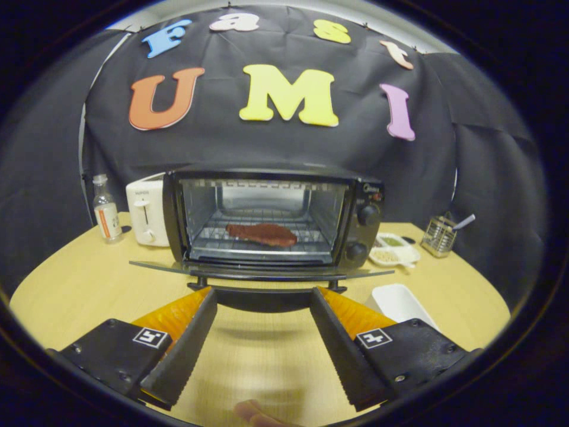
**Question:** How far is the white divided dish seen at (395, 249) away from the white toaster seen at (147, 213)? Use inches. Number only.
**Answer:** 22.3

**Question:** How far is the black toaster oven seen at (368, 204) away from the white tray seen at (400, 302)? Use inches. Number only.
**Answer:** 7.2

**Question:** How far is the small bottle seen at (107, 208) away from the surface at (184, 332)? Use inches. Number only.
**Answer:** 17.6

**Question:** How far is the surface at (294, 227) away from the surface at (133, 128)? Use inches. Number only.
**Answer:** 27.7

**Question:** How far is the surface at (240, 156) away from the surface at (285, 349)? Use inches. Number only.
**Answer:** 23.1

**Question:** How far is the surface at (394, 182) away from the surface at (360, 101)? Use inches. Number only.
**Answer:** 15.5

